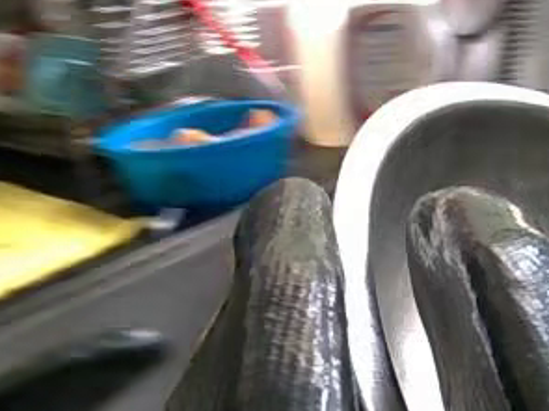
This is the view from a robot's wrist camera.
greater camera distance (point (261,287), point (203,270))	point (203,270)
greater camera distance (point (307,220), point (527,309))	point (307,220)
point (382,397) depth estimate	8 cm
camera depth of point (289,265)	7 cm
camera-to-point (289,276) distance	7 cm
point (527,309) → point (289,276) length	2 cm
